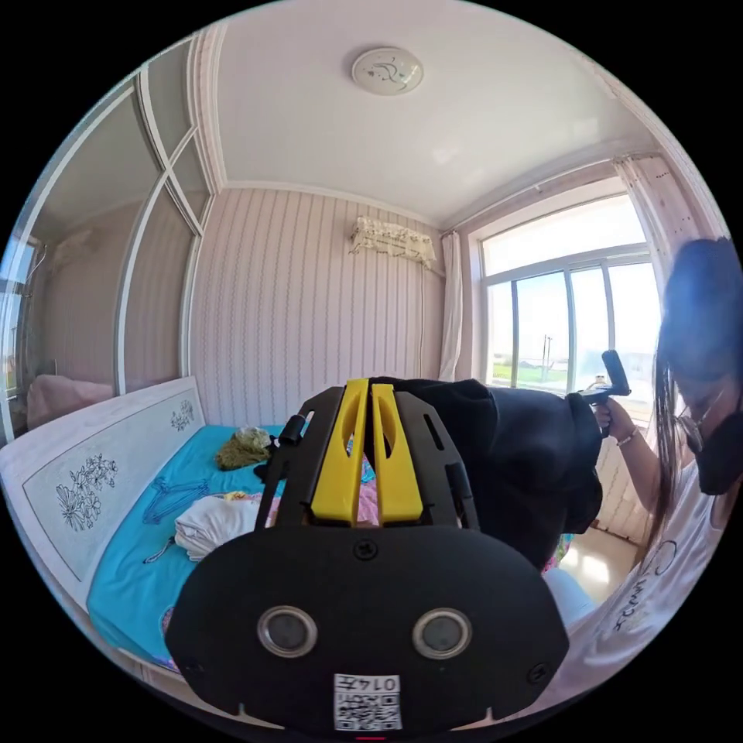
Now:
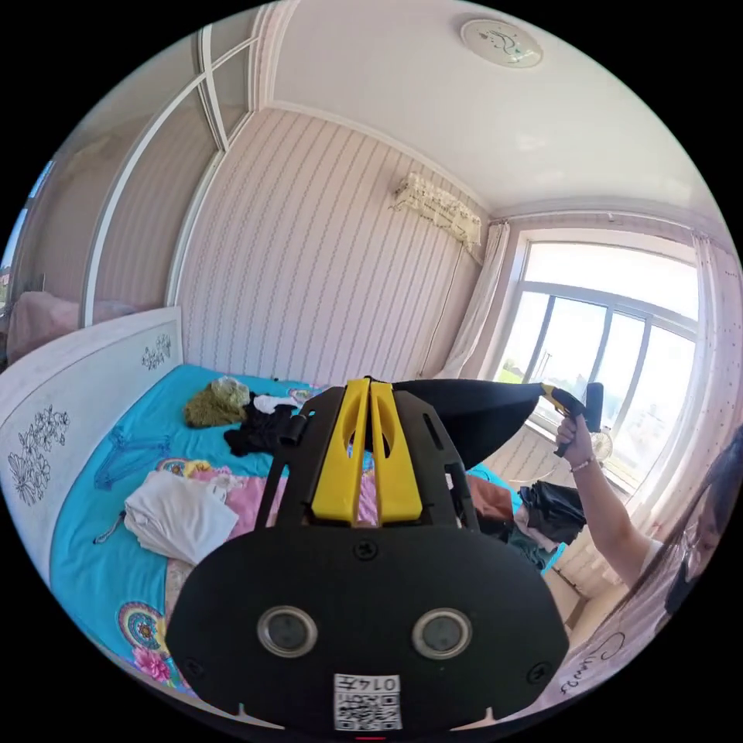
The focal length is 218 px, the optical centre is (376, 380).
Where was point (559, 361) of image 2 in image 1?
[540, 339]
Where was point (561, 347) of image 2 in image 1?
[536, 324]
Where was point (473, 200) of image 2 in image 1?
[420, 222]
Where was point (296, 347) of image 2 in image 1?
[301, 391]
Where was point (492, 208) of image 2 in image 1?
[439, 223]
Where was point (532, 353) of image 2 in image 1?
[512, 338]
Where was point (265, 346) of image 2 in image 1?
[274, 396]
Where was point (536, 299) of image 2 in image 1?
[501, 289]
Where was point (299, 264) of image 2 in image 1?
[288, 320]
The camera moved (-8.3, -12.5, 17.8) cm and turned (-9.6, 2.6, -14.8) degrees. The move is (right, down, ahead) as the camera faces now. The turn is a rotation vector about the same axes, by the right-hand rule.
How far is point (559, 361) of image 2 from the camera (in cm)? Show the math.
Same point in image 1: (540, 339)
Lens distortion: too large to triangulate
Depth ≈ 152.0 cm
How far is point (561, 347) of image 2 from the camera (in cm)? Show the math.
Same point in image 1: (536, 324)
Lens distortion: too large to triangulate
Depth ≈ 150.4 cm
